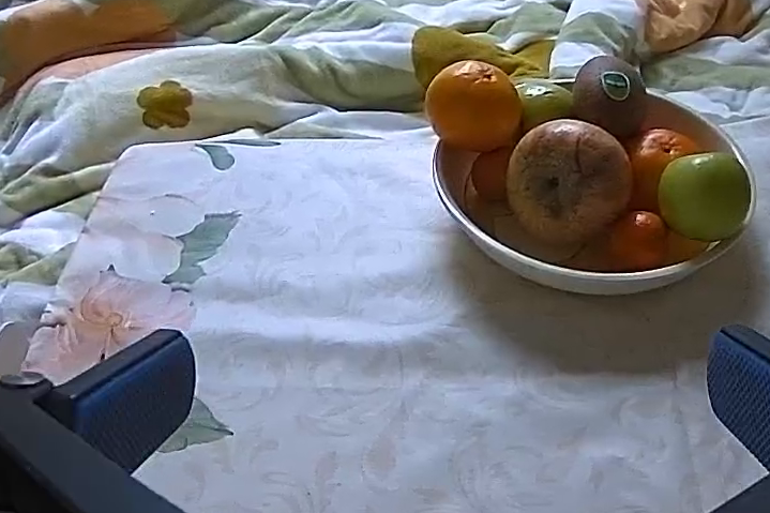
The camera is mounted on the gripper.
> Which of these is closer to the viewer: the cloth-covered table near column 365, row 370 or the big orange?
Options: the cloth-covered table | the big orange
the cloth-covered table
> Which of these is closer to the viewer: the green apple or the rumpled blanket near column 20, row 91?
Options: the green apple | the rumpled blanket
the green apple
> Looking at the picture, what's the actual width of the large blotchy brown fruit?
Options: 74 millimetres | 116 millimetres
74 millimetres
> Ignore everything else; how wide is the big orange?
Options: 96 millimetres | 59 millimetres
59 millimetres
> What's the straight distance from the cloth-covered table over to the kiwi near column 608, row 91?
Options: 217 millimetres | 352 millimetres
217 millimetres
